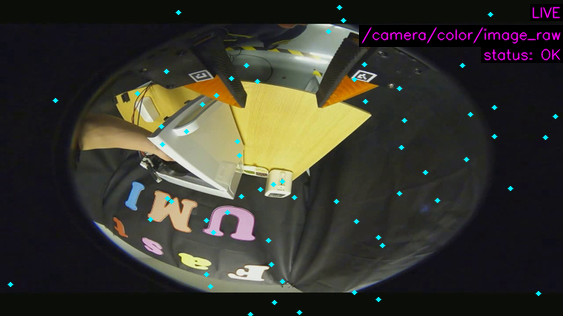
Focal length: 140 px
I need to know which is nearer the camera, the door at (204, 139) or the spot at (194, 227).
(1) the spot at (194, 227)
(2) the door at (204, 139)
(2)
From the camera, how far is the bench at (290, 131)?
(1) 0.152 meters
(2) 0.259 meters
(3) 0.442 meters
(3)
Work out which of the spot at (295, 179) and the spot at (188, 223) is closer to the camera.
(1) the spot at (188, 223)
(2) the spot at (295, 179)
(1)
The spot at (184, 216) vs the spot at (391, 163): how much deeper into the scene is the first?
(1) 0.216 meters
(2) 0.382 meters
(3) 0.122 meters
(1)
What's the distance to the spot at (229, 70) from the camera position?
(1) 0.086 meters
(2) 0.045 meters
(1)
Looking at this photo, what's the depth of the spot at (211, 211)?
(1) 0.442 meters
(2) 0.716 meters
(2)
